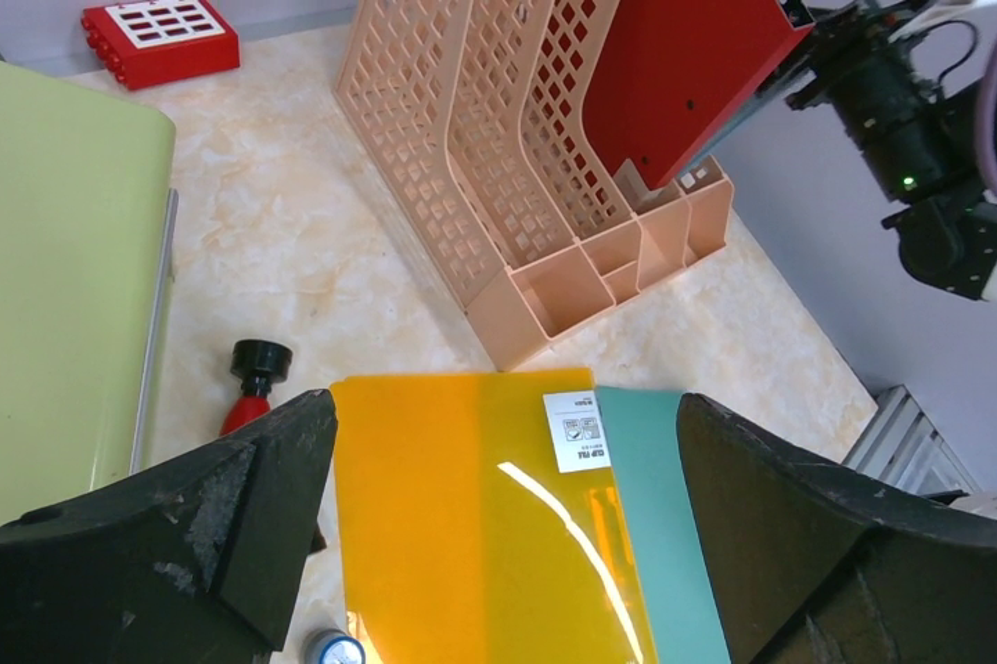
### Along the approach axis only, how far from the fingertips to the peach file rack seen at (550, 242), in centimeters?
Approx. 33.5 cm.

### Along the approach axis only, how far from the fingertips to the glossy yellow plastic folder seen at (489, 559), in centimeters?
Approx. 8.6 cm.

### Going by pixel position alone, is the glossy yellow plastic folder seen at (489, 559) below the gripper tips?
Yes.

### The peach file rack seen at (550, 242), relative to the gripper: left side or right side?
That's right.

